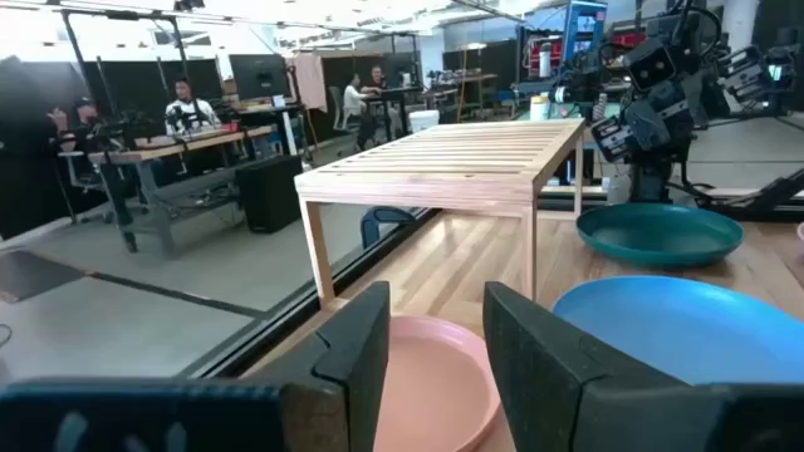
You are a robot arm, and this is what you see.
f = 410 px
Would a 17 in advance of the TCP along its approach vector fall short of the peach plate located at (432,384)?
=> no
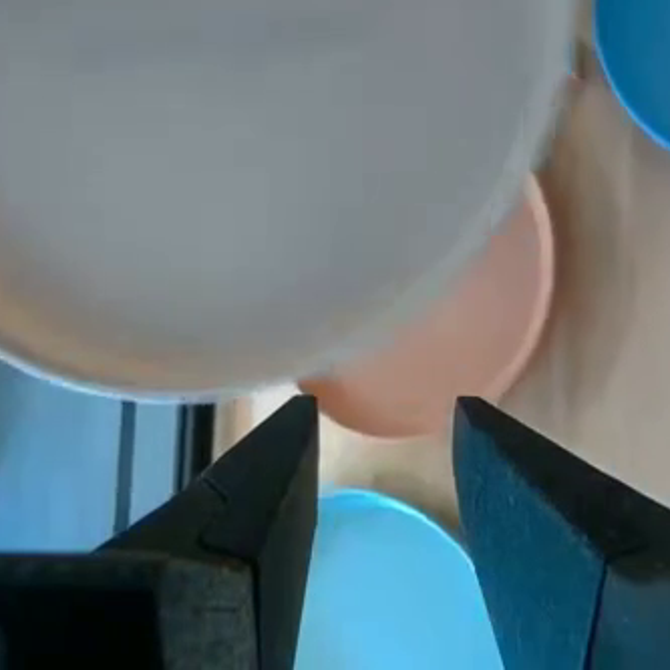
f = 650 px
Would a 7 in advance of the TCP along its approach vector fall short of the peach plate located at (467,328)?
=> yes
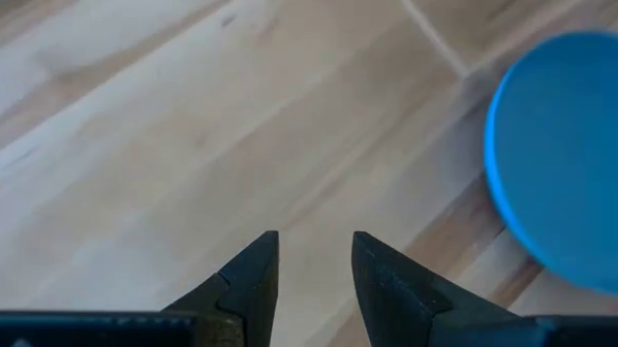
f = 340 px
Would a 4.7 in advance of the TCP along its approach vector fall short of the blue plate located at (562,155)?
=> yes
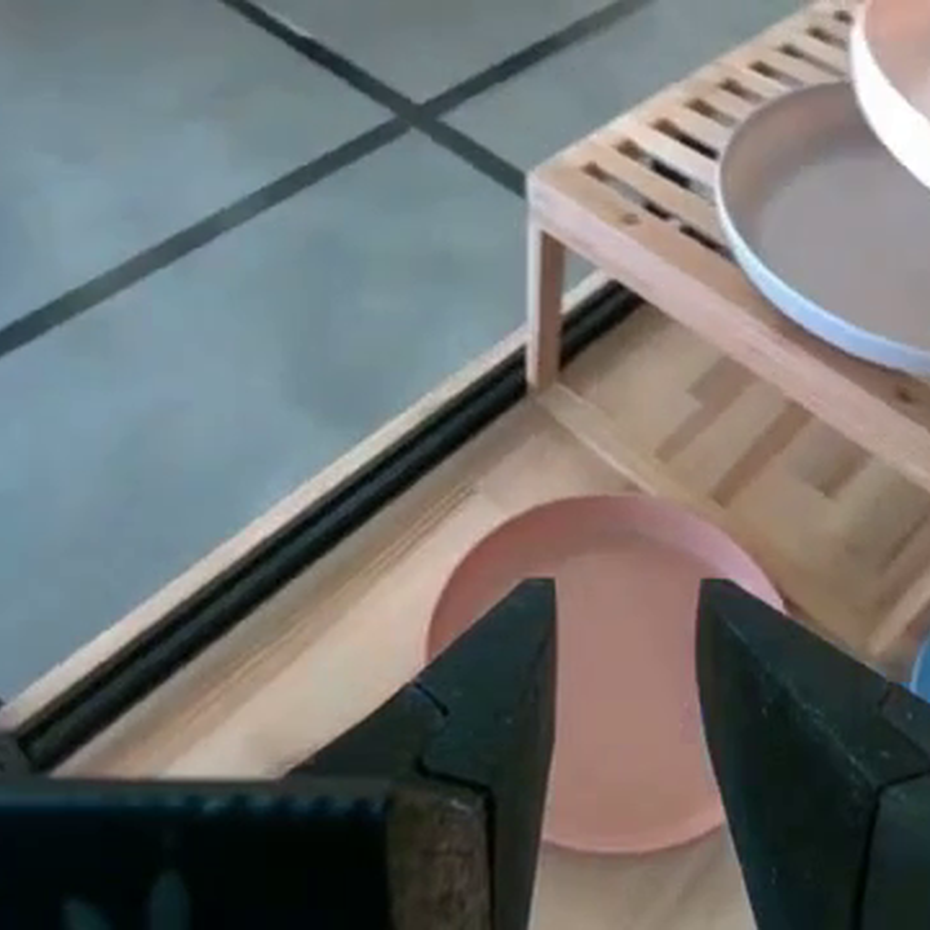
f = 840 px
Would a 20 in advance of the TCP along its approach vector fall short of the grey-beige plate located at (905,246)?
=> no
